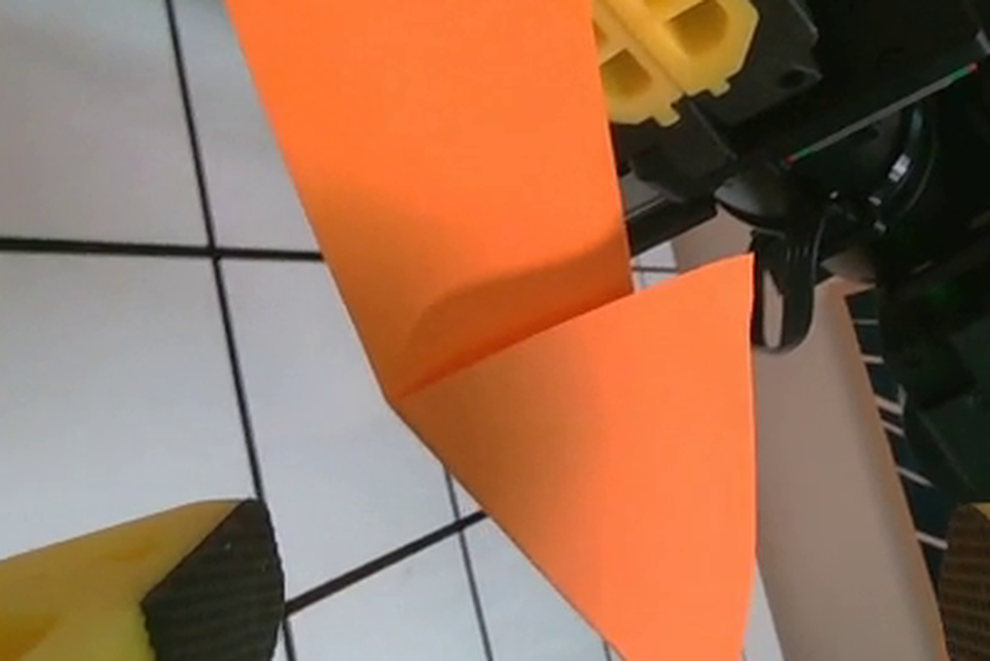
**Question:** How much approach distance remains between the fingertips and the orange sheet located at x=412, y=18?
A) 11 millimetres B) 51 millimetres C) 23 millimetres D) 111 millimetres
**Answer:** B

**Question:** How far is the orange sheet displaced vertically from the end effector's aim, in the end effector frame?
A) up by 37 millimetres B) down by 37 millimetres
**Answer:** A

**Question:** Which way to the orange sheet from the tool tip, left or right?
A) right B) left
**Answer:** B

